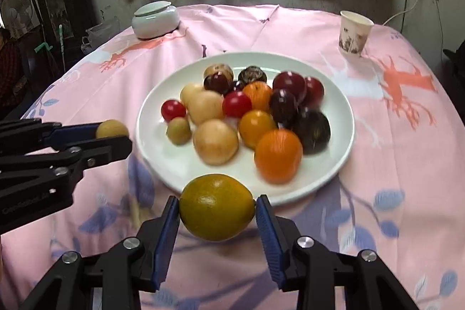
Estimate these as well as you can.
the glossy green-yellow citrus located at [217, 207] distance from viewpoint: 11 cm.
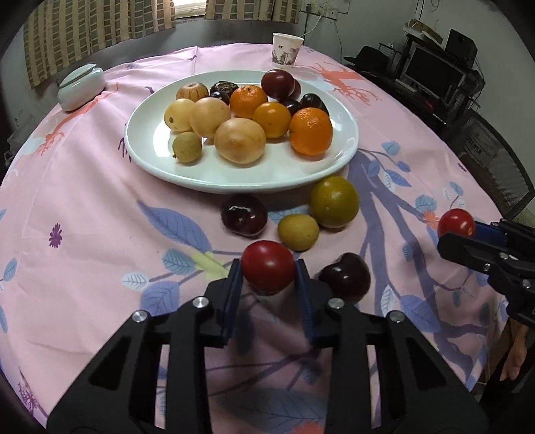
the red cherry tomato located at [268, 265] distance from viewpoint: 11 cm.
